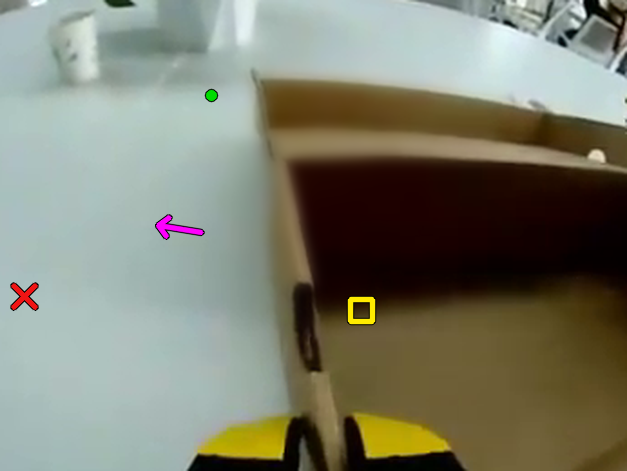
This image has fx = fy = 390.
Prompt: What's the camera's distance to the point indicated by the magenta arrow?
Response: 0.244 m

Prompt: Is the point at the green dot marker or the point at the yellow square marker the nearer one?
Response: the point at the yellow square marker

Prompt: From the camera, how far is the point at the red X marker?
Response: 0.193 m

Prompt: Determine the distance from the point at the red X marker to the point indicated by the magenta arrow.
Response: 0.106 m

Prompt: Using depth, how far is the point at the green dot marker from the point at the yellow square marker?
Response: 0.287 m

